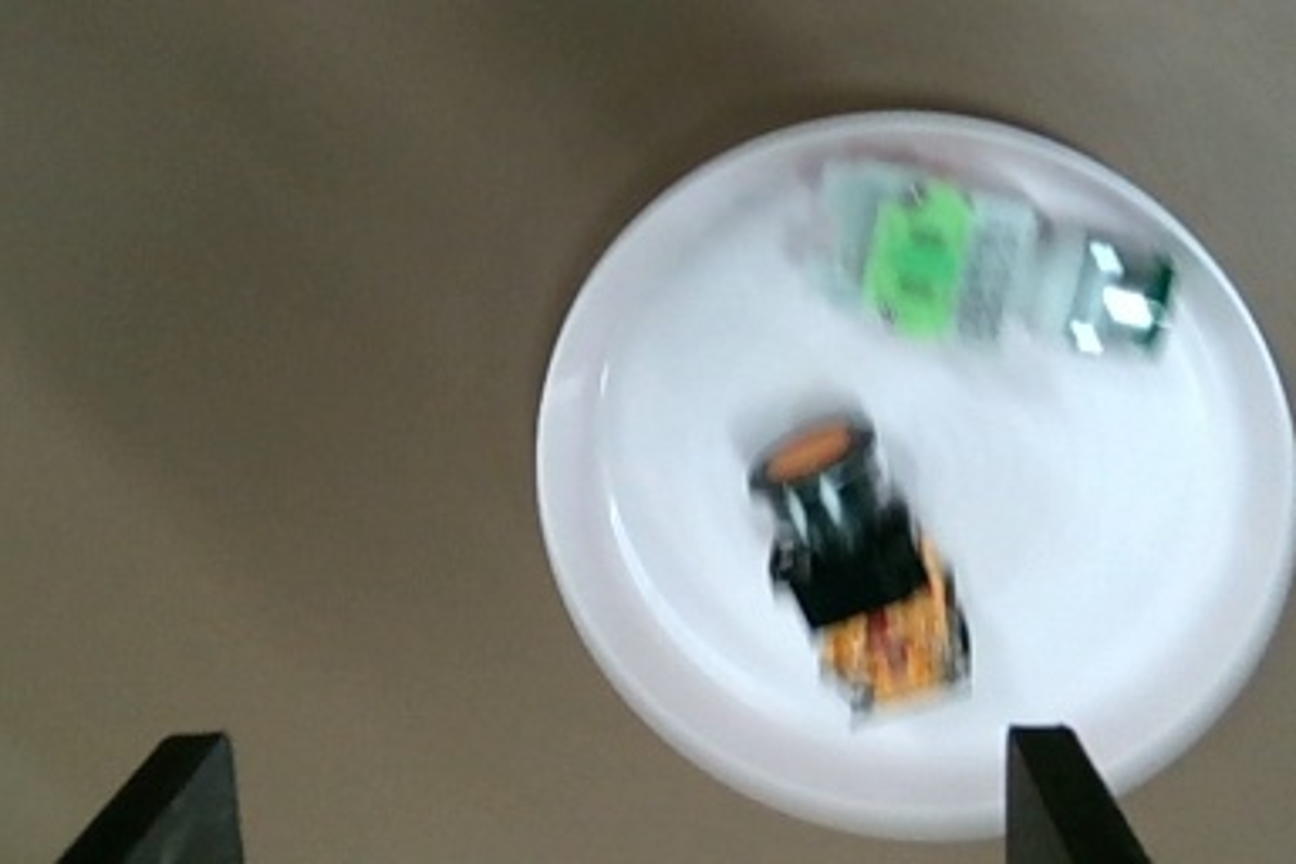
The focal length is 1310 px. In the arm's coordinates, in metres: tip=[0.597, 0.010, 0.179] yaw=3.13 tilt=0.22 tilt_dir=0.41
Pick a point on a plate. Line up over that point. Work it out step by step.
Plate: at (1108, 504)
Where the gripper would land: (798, 366)
Offset right in the picture ≈ 0.079 m
Offset up in the picture ≈ -0.033 m
Picture right, in the arm's axes = (cos(yaw), sin(yaw)) = (cos(3.13), sin(3.13)) = (-1.000, 0.012)
Picture up, in the arm's axes = (-sin(yaw), cos(yaw)) = (-0.012, -1.000)
Move = offset right * picture right + offset up * picture up = 0.079 * (-1.000, 0.012) + (-0.033) * (-0.012, -1.000) = (-0.079, 0.034) m
Goal = tip + move = (0.597, 0.010) + (-0.079, 0.034) = (0.518, 0.044) m
Length of the move = sqrt((-0.079)^2 + 0.034^2) = 0.086 m
Lined up before moving (within 0.02 m)? 0.086 >= 0.02, so no
